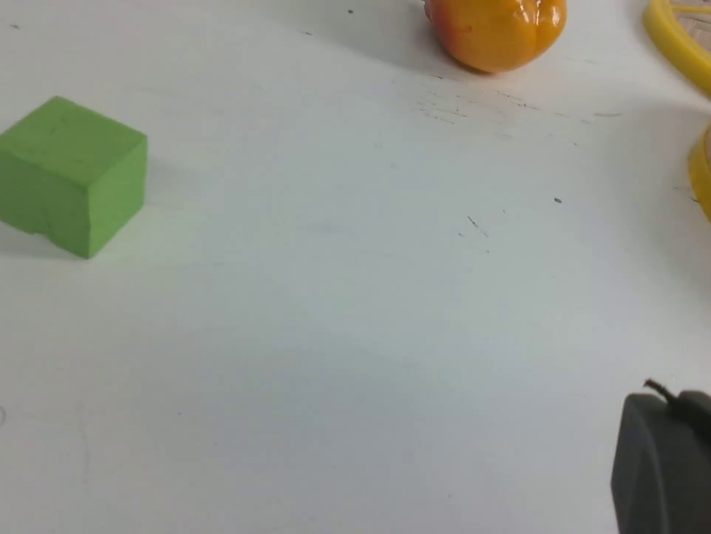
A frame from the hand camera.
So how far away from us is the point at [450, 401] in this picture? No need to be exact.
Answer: Roughly 24 cm
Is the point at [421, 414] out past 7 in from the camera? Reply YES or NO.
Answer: YES
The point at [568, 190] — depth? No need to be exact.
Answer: Roughly 35 cm
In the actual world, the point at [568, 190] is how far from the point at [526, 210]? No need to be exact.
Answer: Roughly 4 cm
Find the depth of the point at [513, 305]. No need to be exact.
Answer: Roughly 28 cm
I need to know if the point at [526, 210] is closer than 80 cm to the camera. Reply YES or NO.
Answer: YES
